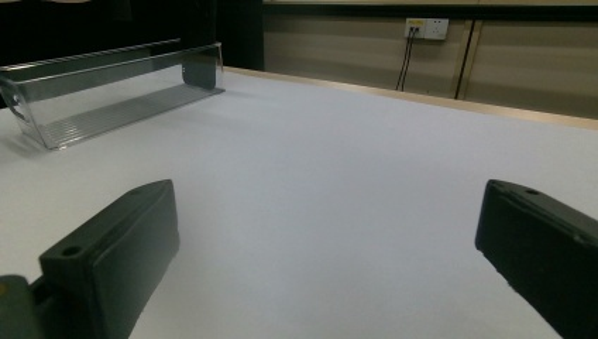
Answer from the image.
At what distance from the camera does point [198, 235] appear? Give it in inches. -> 8.2 in.
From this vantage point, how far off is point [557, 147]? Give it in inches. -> 11.8 in.
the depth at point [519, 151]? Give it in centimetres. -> 29.5 cm.
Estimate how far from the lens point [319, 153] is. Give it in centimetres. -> 30.4 cm.
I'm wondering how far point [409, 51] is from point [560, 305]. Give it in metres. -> 1.532 m.
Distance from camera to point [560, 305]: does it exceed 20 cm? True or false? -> False.
